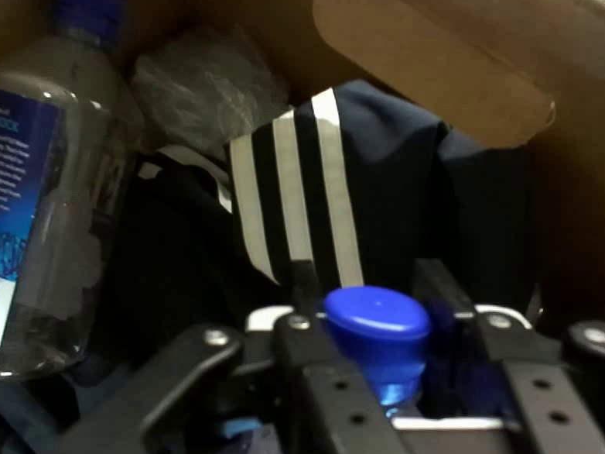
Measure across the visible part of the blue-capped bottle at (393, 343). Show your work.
Real size ≈ 3.1 cm
Opposite edges: (351, 287), (421, 381)
Apparent size = √((421 - 351)² + (381 - 287)²) = 117 px
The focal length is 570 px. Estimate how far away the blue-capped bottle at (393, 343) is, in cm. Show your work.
Depth = focal length · real size / apparent size = 570 · 3.1 / 117 = 15.1 cm
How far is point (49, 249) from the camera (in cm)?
23.6
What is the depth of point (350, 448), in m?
0.082
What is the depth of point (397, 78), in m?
0.221
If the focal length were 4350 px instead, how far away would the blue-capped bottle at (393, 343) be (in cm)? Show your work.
Depth = focal length · real size / apparent size = 4350 · 3.1 / 117 = 115.3 cm
